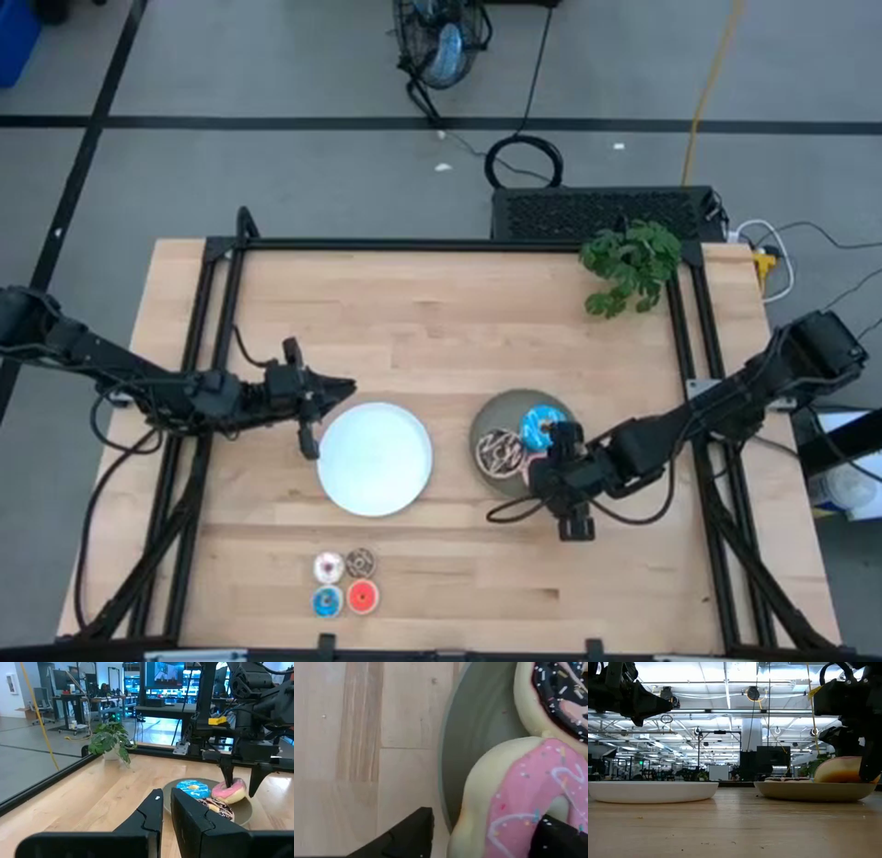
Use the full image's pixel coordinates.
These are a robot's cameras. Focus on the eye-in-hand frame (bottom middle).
Q1. Give the lateral move that would center the gripper on the pink donut at 528,820.
A1. Right by 0.6 inches

Q2. Find the depth of the pink donut at 528,820.
A2. Approximately 2.9 inches

